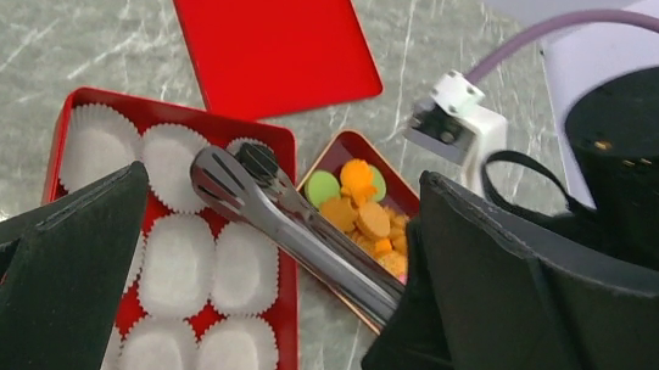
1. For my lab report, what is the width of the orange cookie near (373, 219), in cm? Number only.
4.3
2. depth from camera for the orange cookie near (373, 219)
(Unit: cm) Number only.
50.3
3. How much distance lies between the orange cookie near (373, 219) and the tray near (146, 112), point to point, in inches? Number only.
10.0
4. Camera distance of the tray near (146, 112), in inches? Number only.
16.0
